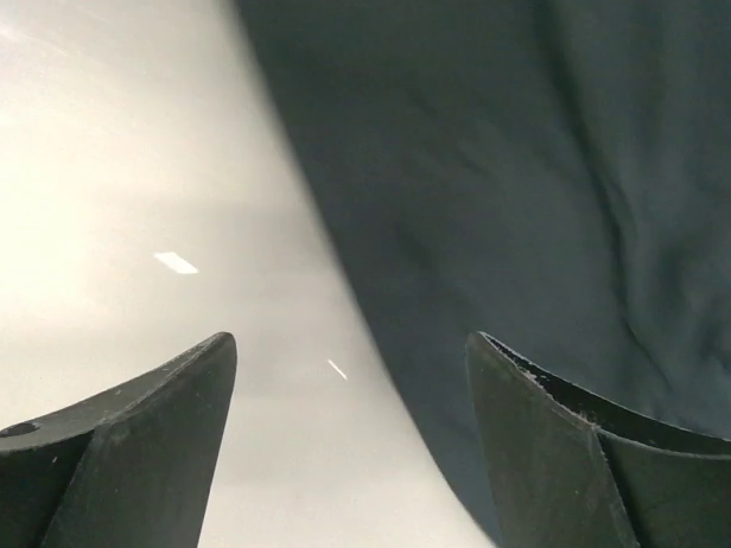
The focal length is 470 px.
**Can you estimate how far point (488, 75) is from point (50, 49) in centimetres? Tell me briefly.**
About 15.7 centimeters apart.

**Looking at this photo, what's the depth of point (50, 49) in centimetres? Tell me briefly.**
14.9 centimeters from the camera.

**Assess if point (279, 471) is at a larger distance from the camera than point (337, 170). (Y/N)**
Y

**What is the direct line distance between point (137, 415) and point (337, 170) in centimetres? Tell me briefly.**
Approximately 12.9 centimeters.

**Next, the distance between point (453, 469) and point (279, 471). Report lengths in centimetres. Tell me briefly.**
10.1 centimeters

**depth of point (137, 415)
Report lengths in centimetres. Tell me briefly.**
About 8.3 centimeters.

